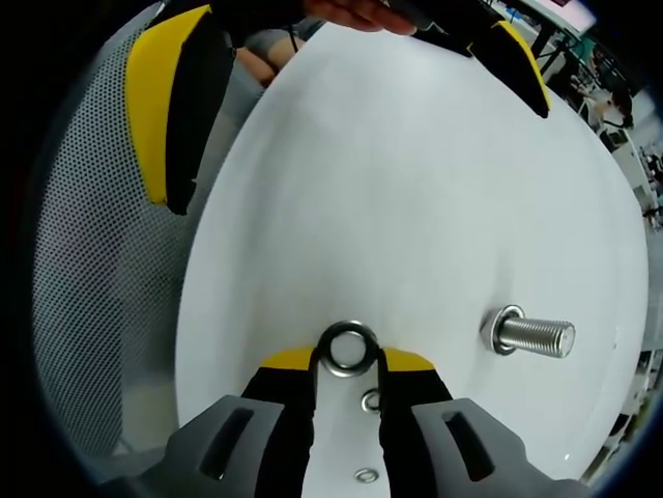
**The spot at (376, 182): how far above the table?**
Approximately 0.000m.

